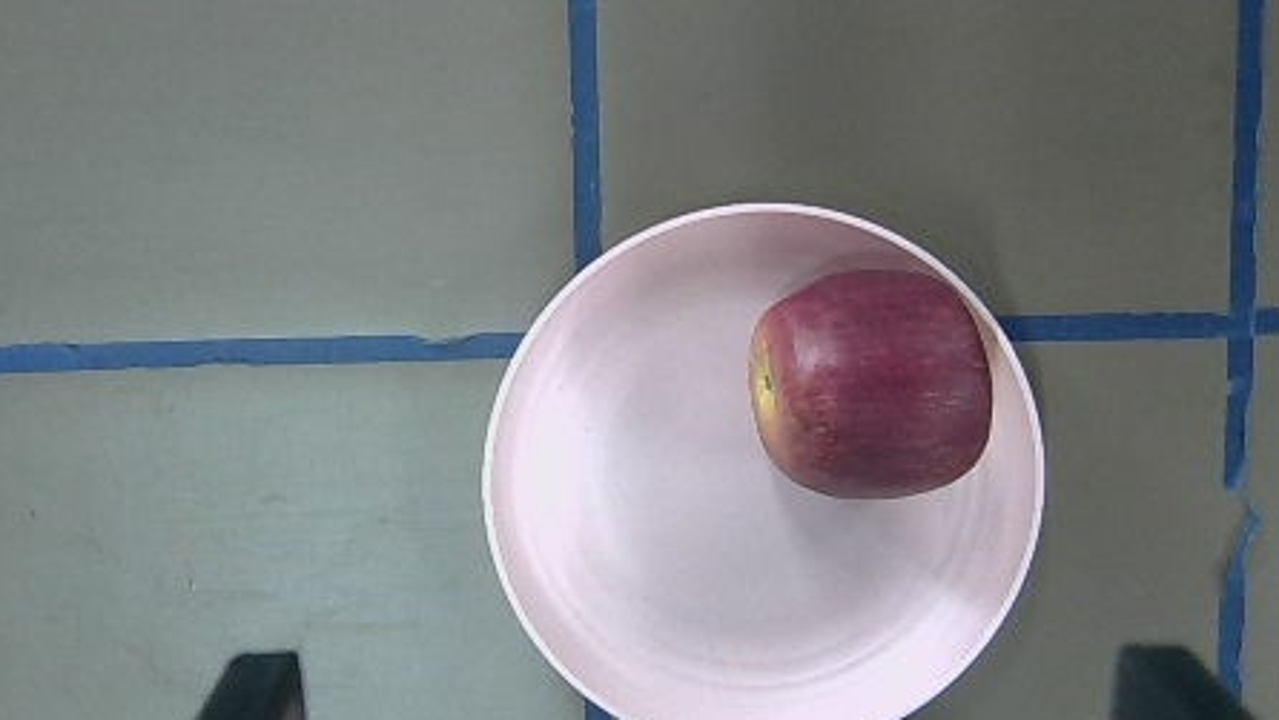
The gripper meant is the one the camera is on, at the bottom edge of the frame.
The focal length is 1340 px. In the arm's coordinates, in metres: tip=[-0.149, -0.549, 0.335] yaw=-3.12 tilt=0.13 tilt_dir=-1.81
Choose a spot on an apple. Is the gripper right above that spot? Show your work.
Apple: pixel (867, 360)
Where the gripper would land: (633, 392)
Error right in the picture: about 0.071 m
Error up in the picture: about 0.017 m
Picture right, in the arm's axes = (cos(yaw), sin(yaw)) = (cos(-3.12), sin(-3.12)) = (-1.000, -0.022)
Picture up, in the arm's axes = (-sin(yaw), cos(yaw)) = (0.022, -1.000)
Move = error right * picture right + error up * picture up = 0.071 * (-1.000, -0.022) + 0.017 * (0.022, -1.000) = (-0.071, -0.019) m
Target = tip + move = (-0.149, -0.549) + (-0.071, -0.019) = (-0.220, -0.568) m
Length of the move = sqrt((-0.071)^2 + (-0.019)^2) = 0.073 m
Lined up (within 0.02 m)? 0.073 >= 0.02, so no
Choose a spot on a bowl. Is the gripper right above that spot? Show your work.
Bowl: pixel (741, 612)
Where the gripper would land: (633, 392)
Error right in the picture: about 0.039 m
Error up in the picture: about -0.083 m
Picture right, in the arm's axes = (cos(yaw), sin(yaw)) = (cos(-3.12), sin(-3.12)) = (-1.000, -0.022)
Picture up, in the arm's axes = (-sin(yaw), cos(yaw)) = (0.022, -1.000)
Move = error right * picture right + error up * picture up = 0.039 * (-1.000, -0.022) + (-0.083) * (0.022, -1.000) = (-0.041, 0.082) m
Target = tip + move = (-0.149, -0.549) + (-0.041, 0.082) = (-0.190, -0.467) m
Length of the move = sqrt((-0.041)^2 + 0.082^2) = 0.092 m
Lined up (within 0.02 m)? 0.092 >= 0.02, so no
